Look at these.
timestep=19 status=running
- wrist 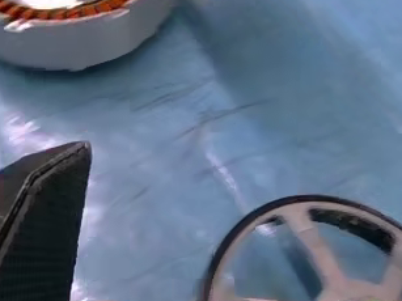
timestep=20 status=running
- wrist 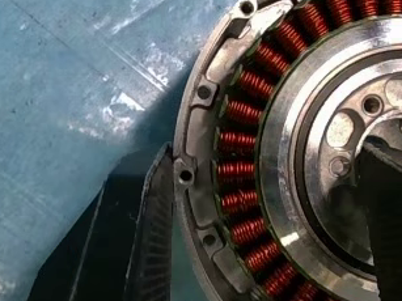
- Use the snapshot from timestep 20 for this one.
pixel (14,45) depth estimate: 4.7 inches
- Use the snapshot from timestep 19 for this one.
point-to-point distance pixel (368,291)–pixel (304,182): 2.3 inches
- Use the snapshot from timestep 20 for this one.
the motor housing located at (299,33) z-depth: 4.2 inches
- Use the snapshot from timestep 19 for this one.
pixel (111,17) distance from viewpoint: 7.3 inches
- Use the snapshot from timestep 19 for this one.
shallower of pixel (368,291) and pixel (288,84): pixel (368,291)
